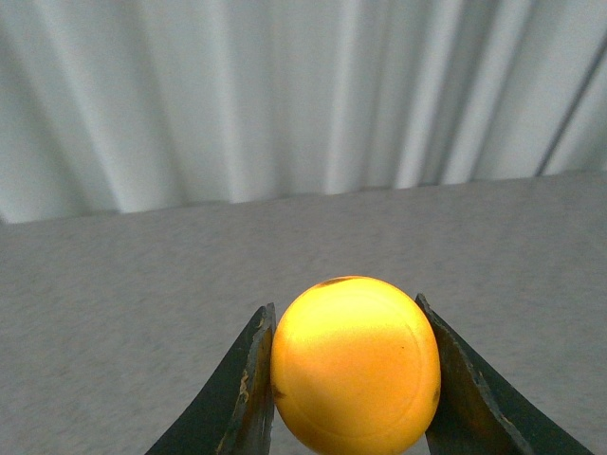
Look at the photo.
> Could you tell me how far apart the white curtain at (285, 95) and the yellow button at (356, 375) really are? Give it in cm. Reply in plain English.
46.2 cm
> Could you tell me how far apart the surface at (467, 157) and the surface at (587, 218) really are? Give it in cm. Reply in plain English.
18.6 cm
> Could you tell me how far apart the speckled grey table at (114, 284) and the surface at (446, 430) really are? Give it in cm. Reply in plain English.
45.1 cm
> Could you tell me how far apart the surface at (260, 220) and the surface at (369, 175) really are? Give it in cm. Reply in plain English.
19.1 cm
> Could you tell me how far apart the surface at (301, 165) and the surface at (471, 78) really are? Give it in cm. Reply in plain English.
26.2 cm
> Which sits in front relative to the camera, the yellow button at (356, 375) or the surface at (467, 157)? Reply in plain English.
The yellow button at (356, 375) is in front.
